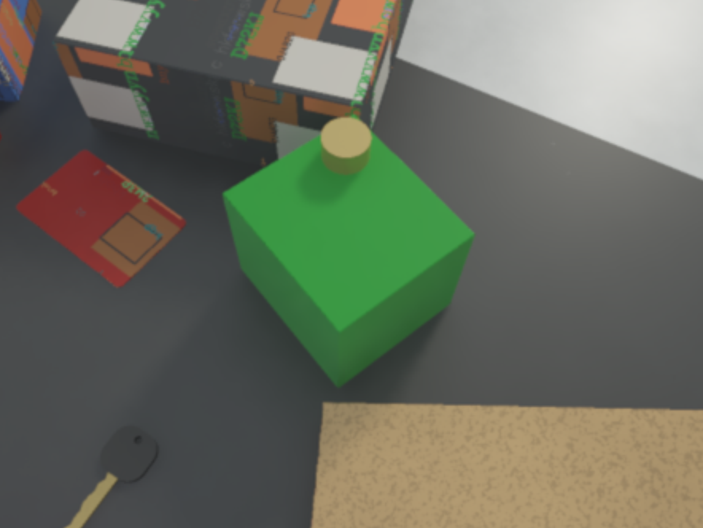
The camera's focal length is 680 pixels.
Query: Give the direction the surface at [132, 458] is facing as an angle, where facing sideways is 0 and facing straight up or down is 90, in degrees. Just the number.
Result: 90
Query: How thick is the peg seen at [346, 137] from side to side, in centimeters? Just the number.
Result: 2.3
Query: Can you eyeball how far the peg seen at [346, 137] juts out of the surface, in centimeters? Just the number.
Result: 1.3
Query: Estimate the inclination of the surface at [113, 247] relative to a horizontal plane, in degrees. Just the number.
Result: 0
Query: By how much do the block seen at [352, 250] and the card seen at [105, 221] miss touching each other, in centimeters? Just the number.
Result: 4.4
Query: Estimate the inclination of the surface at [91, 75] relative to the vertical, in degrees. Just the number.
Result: 0
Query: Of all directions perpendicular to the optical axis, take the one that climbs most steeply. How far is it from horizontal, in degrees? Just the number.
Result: 28
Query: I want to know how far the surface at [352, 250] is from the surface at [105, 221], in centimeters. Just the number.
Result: 16.9
